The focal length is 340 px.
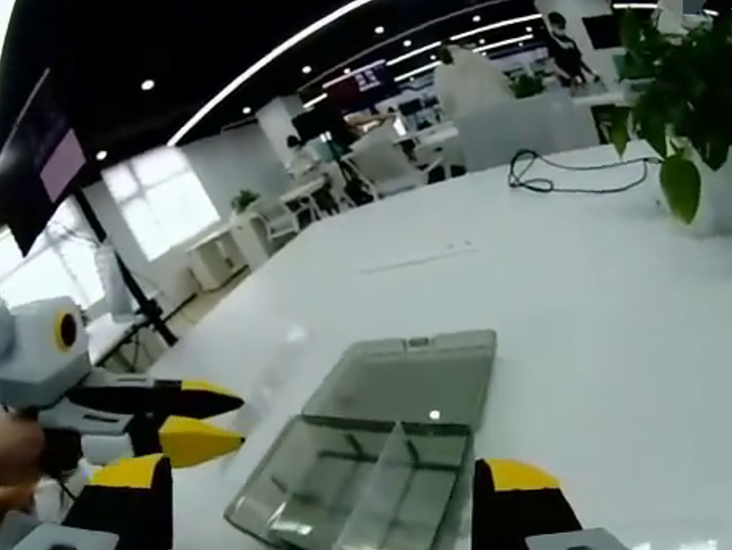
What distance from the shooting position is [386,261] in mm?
655

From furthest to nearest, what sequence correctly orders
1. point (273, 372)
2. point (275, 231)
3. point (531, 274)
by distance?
point (275, 231)
point (273, 372)
point (531, 274)

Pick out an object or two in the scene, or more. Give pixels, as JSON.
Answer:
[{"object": "box", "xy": [370, 466]}]

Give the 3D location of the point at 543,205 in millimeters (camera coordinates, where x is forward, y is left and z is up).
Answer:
(592, -353, 143)

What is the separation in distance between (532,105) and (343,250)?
2.719 feet

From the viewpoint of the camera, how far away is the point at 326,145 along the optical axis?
3.87 metres

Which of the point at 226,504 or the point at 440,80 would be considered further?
the point at 440,80

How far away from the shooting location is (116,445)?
128 millimetres

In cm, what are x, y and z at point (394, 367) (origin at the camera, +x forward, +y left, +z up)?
(32.3, -2.9, -9.1)

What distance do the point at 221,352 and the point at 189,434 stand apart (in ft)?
1.62

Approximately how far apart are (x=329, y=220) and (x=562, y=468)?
1.23 metres

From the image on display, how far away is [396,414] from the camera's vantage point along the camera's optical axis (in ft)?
0.85

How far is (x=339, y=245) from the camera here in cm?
90.9

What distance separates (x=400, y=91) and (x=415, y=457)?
9.333ft

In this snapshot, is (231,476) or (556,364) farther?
(231,476)

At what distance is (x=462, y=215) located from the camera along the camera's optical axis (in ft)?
2.38

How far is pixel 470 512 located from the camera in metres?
0.18

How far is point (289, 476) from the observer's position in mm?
251
